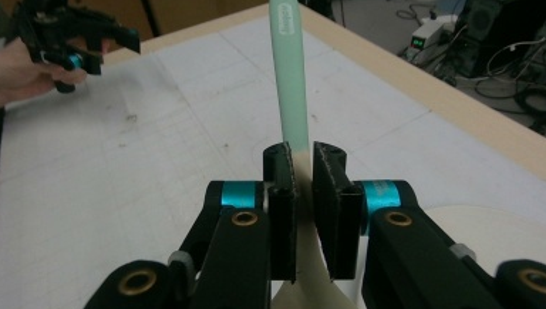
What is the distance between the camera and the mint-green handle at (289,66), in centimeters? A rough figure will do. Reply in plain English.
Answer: I'd say 12 centimetres.
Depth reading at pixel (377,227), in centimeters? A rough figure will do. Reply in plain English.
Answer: Roughly 7 centimetres from the viewpoint.
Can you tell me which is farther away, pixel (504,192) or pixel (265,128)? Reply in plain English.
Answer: I think pixel (265,128).
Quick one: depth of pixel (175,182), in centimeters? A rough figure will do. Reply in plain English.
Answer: It's 34 centimetres away.
